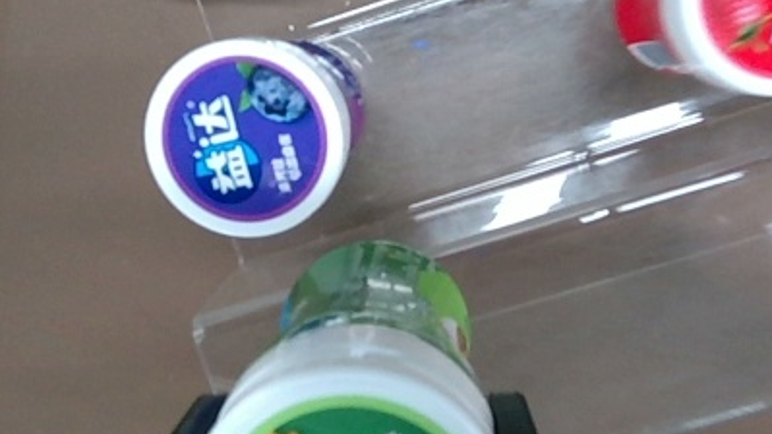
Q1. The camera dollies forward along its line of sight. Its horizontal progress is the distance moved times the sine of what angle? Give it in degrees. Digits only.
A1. 13

